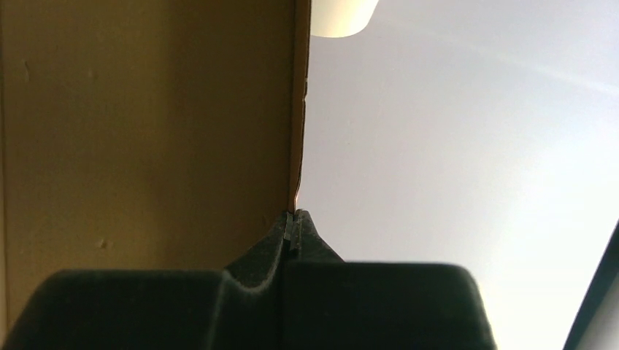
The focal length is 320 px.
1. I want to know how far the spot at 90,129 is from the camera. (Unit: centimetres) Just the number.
15.9
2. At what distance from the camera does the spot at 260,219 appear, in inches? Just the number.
6.5
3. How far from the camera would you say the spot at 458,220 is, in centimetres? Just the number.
66.6
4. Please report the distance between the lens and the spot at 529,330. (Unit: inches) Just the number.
28.9
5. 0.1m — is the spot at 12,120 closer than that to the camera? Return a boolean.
false
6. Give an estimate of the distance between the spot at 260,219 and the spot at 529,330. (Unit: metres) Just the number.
0.855
